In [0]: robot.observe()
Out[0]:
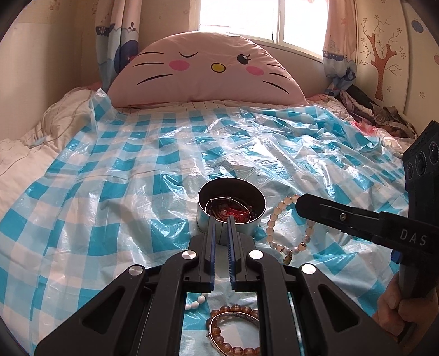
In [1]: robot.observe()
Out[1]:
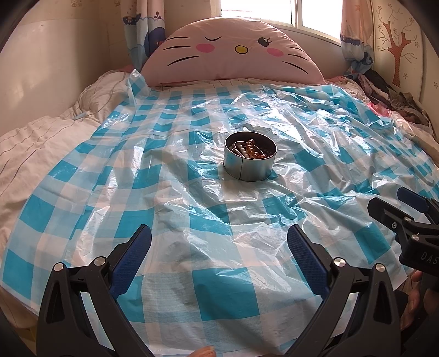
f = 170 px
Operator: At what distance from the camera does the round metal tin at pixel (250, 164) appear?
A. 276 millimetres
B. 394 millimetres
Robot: A.
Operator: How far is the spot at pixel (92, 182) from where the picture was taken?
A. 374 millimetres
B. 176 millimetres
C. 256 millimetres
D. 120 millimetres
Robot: C.
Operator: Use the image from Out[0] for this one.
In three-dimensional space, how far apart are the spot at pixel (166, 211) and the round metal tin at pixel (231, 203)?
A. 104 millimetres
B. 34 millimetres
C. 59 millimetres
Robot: A.
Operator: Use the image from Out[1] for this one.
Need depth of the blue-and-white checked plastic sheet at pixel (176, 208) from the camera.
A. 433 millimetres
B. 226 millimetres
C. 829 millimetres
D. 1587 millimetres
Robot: B.
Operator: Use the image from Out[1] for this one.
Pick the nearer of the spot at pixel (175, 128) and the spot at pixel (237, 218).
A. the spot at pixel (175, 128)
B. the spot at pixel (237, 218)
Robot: B.
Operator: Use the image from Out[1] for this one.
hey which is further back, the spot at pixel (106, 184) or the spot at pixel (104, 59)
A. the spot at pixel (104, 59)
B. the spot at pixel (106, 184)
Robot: A.
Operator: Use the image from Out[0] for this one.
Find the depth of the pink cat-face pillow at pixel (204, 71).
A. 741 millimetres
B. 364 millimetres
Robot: A.
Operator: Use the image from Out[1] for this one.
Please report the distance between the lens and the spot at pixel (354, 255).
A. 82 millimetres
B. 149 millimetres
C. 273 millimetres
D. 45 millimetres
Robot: B.
